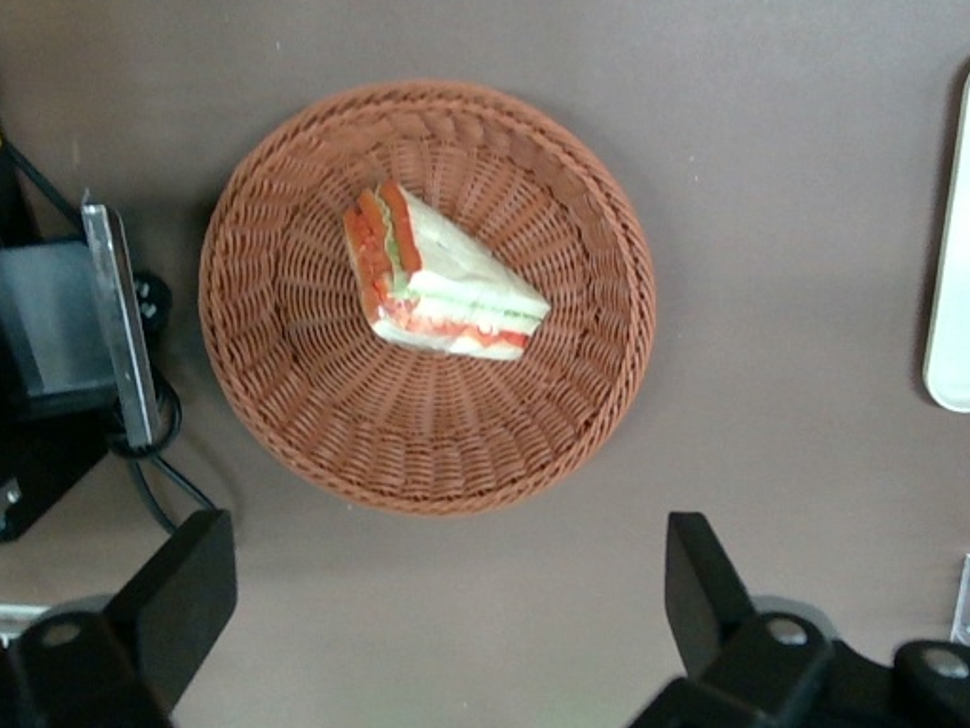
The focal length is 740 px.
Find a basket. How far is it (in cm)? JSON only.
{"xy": [307, 410], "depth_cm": 52.2}
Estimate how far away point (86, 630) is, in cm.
10.6
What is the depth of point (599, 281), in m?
0.499
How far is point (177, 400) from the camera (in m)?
0.541
